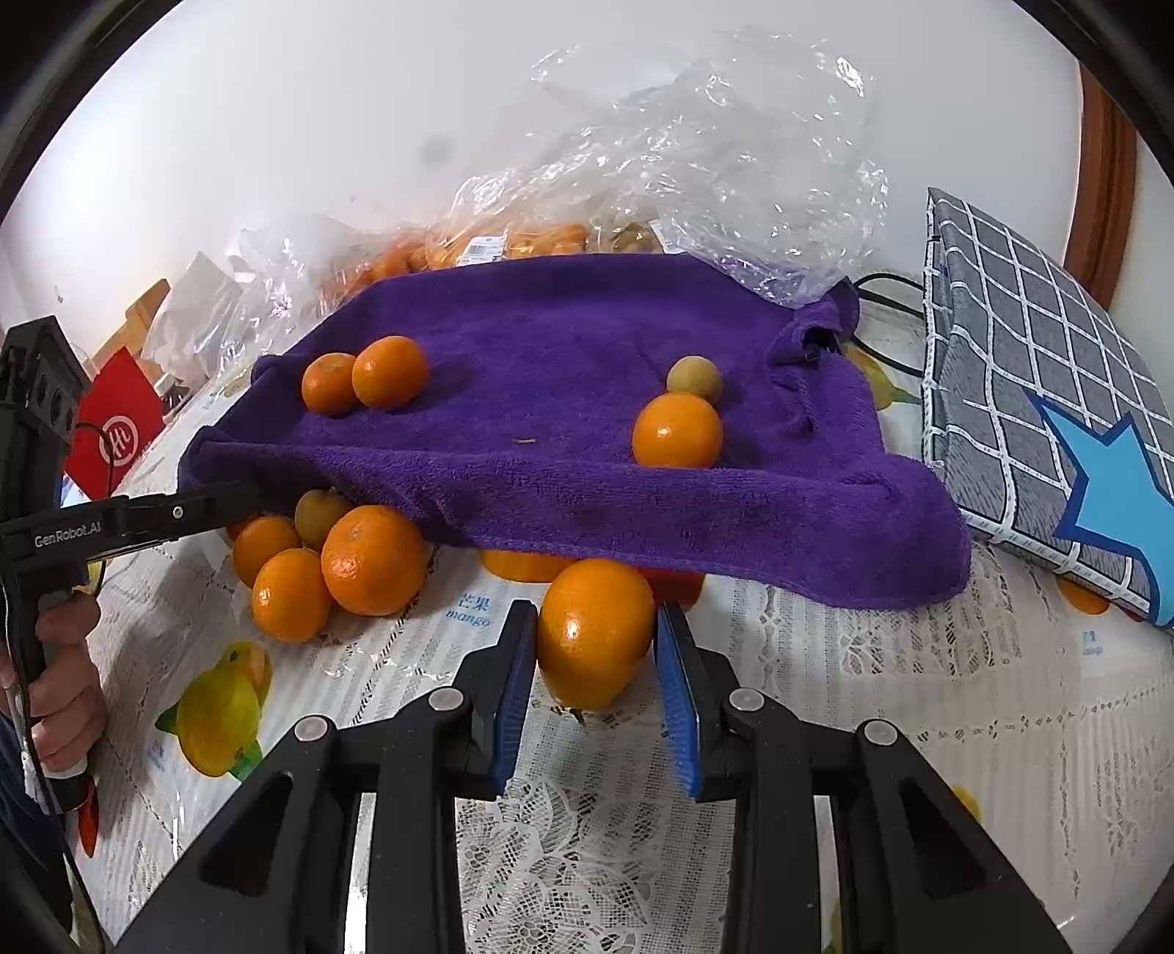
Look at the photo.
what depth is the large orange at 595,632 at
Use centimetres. 11 centimetres, roughly.
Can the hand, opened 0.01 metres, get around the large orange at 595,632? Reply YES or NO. NO
